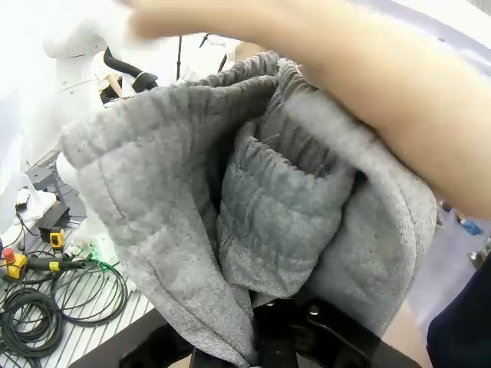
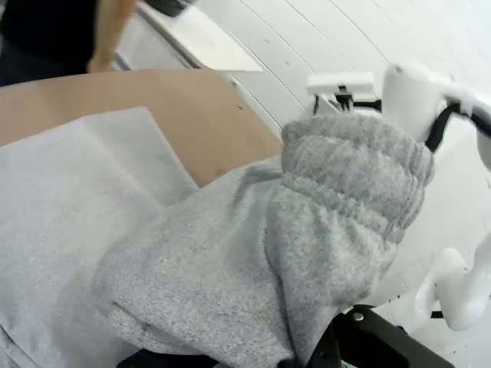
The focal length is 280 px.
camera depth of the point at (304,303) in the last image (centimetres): 7.8
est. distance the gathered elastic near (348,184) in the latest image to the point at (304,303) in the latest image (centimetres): 4.2
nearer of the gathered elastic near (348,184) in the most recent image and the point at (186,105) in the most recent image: gathered elastic near (348,184) in the most recent image
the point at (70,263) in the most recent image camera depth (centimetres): 19.3
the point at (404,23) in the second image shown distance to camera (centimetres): 123.4
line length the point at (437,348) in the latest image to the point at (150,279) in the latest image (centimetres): 247.2
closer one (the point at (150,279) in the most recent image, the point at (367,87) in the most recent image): point at (150,279) in the most recent image
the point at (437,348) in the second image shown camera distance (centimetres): 153.8
